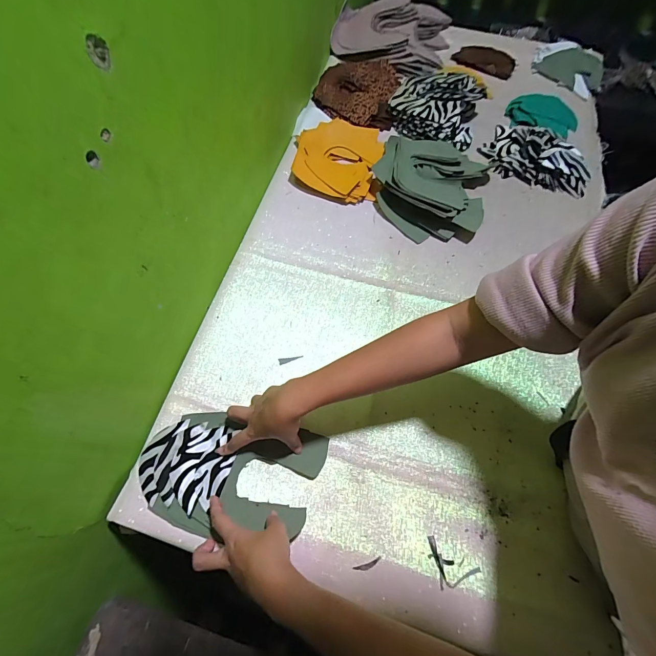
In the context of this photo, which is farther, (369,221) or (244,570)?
(369,221)

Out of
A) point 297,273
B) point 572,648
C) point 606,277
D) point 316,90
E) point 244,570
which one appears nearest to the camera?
point 606,277

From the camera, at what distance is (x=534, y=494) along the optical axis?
44.9 centimetres

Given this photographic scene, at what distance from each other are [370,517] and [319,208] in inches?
19.65

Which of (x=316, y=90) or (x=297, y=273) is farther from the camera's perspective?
(x=316, y=90)

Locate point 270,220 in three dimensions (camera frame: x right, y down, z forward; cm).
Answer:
(-10.2, -18.9, 60.2)

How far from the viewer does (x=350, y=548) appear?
41.9 cm

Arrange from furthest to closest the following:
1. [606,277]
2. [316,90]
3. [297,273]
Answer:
[316,90]
[297,273]
[606,277]

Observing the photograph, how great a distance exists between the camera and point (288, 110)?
2.104ft

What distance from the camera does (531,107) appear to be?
70.9cm

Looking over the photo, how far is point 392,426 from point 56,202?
0.440 metres

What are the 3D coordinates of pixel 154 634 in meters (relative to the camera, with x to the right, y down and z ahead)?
(-0.196, 0.347, 0.396)

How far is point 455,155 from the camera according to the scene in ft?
2.088

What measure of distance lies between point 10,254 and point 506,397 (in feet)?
1.861

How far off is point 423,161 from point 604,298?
0.460 metres

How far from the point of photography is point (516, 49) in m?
0.772

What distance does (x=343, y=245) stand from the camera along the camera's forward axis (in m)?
0.597

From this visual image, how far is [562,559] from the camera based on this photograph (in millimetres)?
417

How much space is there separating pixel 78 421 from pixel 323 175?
0.521m

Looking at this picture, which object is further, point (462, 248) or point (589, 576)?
point (462, 248)

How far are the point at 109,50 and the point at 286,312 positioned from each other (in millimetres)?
358

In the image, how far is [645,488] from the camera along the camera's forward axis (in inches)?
9.30

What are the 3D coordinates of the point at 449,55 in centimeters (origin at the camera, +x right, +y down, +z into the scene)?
(28.2, -63.6, 78.7)
